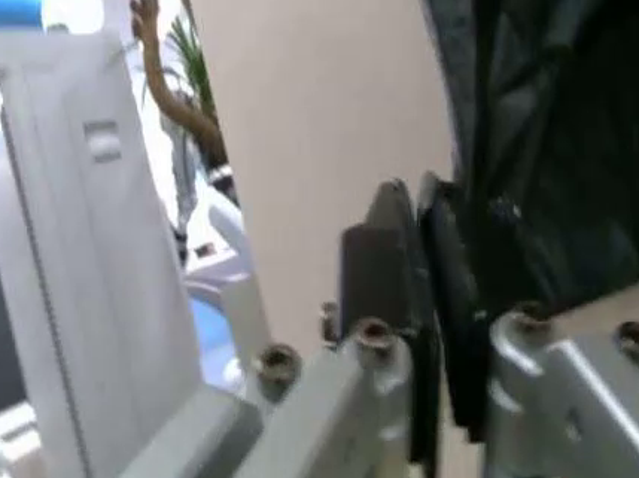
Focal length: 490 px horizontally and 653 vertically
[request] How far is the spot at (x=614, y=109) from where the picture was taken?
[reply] The spot at (x=614, y=109) sits about 0.282 m away.
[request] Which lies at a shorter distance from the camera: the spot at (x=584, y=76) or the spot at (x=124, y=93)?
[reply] The spot at (x=584, y=76), it seems.
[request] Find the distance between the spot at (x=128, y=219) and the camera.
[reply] I'd say 1.159 m.
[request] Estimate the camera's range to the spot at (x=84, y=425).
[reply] 1.047 m or so.
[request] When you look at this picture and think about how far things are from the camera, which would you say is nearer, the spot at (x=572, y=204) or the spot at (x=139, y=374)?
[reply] The spot at (x=572, y=204), it seems.
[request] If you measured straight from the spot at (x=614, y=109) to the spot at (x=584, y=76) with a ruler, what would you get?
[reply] Just about 0.024 m.
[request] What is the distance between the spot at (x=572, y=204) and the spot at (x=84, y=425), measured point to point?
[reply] Somewhere around 1.033 m.
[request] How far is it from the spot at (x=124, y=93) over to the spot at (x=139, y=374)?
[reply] My estimate is 0.503 m.
